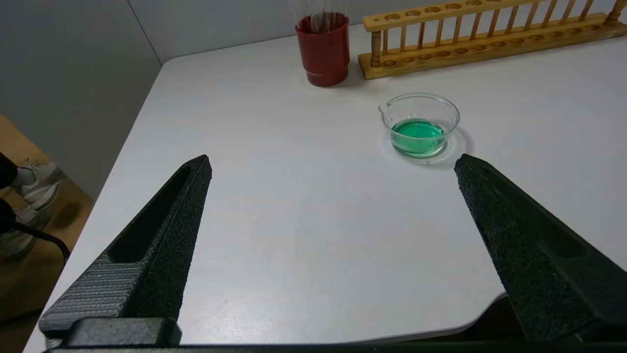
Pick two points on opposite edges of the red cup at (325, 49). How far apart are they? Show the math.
Real size ≈ 9.2 cm
Edges: (322, 25), (331, 84)
Size in the image = √((331 − 322)² + (84 − 25)²) = 60 px
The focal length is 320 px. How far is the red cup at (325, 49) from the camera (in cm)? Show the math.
Depth = focal length × real size / size in the image = 320 × 9.2 / 60 = 49.1 cm
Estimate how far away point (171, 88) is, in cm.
57.0
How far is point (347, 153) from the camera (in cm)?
39.7
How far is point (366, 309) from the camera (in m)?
0.267
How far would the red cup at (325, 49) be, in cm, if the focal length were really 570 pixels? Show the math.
Depth = focal length × real size / size in the image = 570 × 9.2 / 60 = 87.4 cm
